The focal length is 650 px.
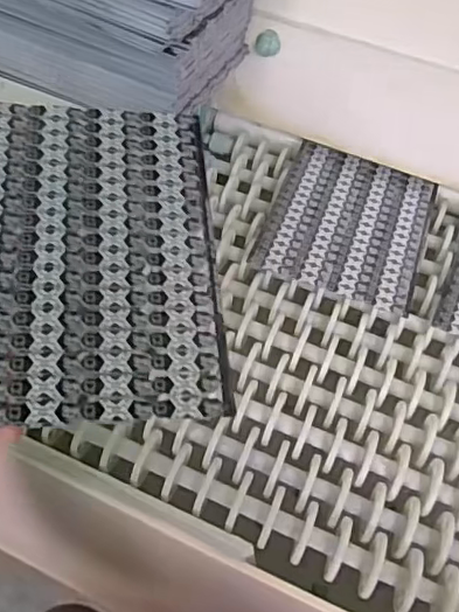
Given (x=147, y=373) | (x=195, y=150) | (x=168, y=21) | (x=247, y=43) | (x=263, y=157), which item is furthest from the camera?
(x=263, y=157)

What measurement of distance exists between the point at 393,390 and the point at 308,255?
13.8 cm

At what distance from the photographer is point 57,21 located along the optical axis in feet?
1.593

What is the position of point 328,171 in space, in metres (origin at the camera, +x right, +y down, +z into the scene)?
(0.101, -0.138, 0.654)

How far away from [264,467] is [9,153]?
280 millimetres

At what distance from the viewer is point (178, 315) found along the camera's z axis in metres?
0.332

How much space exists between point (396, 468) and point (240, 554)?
0.134 metres

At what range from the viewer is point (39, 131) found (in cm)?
37.0

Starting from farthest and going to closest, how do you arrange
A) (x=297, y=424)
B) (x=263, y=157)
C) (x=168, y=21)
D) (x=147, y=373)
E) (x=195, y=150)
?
1. (x=263, y=157)
2. (x=297, y=424)
3. (x=168, y=21)
4. (x=195, y=150)
5. (x=147, y=373)

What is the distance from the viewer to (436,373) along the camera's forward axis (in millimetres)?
539

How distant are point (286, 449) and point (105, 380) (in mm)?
207

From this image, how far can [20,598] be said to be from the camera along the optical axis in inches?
49.98

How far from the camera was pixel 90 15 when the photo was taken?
46.6cm

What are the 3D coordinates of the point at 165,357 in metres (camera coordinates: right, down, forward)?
(-0.032, 0.025, 0.320)

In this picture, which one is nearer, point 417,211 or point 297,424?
point 297,424

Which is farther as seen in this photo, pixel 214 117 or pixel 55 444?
pixel 214 117

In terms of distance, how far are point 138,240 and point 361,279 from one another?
0.277m

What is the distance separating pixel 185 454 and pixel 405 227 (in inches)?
11.98

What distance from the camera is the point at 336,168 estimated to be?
0.657 meters

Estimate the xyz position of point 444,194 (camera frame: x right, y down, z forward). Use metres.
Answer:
(0.217, -0.114, 0.658)

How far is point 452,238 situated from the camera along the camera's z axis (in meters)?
0.624

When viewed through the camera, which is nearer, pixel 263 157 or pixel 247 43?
pixel 247 43

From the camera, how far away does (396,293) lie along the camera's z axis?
56.5 centimetres
